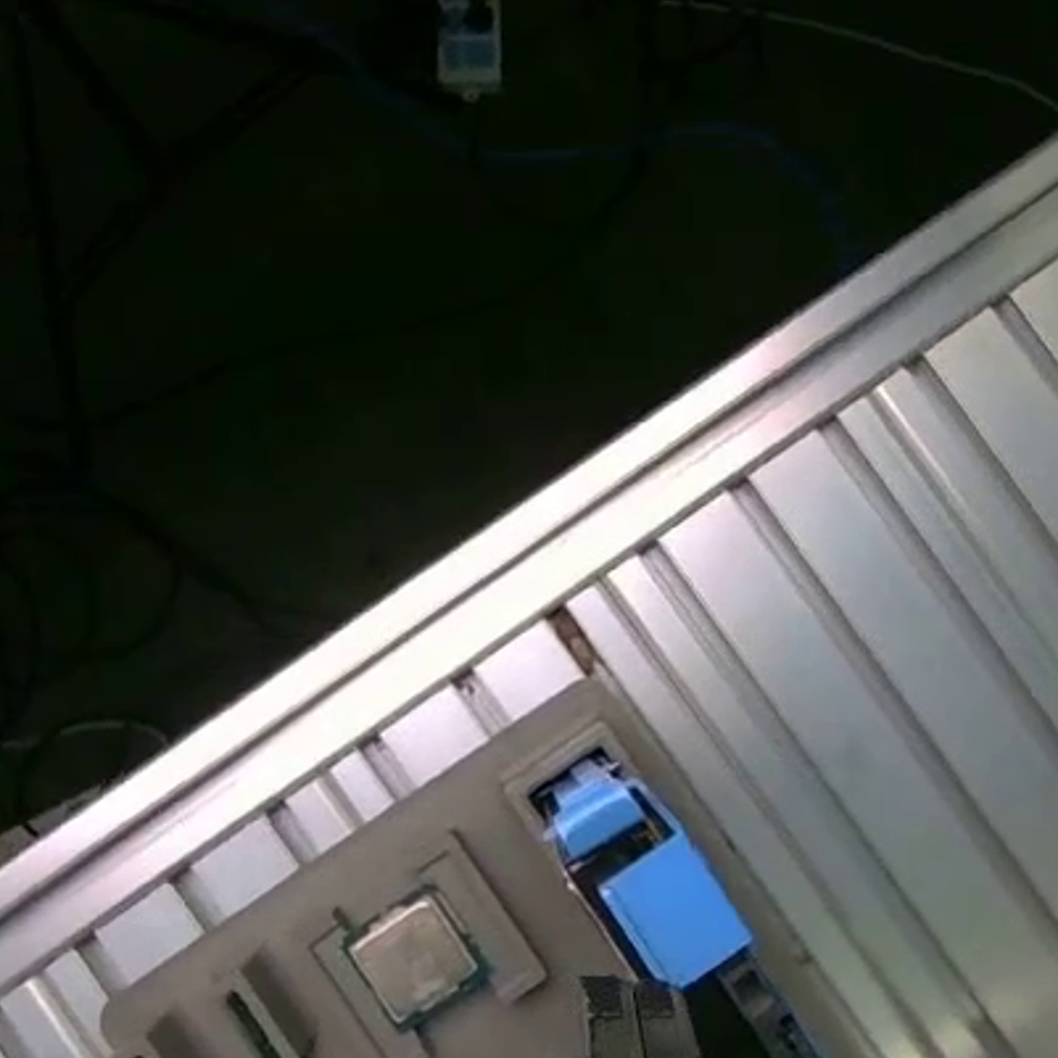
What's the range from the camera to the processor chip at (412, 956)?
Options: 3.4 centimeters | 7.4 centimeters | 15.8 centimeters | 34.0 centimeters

34.0 centimeters

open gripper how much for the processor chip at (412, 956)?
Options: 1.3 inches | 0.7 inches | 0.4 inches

1.3 inches

